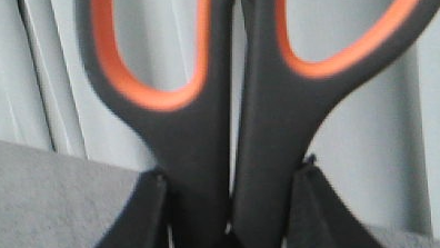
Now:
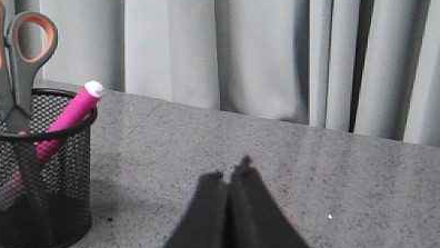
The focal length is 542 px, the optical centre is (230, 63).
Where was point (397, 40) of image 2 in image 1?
out of view
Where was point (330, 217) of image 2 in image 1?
out of view
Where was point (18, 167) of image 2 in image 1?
out of view
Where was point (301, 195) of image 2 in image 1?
out of view
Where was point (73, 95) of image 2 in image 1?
out of view
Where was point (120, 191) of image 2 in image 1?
out of view
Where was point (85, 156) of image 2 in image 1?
out of view
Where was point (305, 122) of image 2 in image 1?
out of view
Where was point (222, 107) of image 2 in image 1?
out of view
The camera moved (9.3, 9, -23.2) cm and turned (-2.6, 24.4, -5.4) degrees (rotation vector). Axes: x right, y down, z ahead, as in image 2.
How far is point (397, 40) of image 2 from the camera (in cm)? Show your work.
Match in image 1: out of view, so can't triangulate
Depth by eye ≈ 64.1 cm
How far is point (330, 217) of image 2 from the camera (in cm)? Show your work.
Match in image 1: out of view, so can't triangulate
Depth by eye ≈ 47.4 cm
